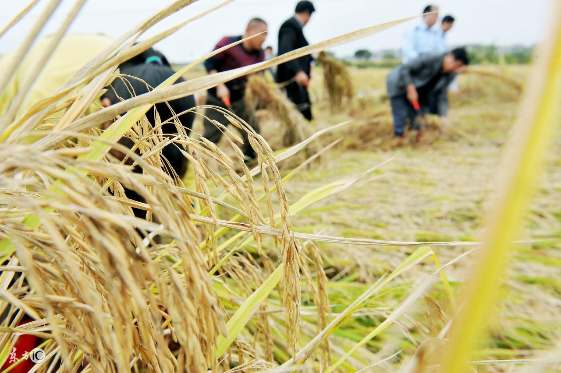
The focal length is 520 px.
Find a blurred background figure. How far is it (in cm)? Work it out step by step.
Pixel: (237, 85)
Edge pixels: (219, 140), (252, 19)
Span in pixels = √((252 − 219)² + (140 − 19)²) = 125 px
Real span ≈ 118.2 cm
Distance from the camera = focal length × real span / span in pixels = 520 × 118.2 / 125 = 491.7 cm
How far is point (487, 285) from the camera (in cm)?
158.4
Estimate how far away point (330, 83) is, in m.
7.252
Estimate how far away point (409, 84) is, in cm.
590.5
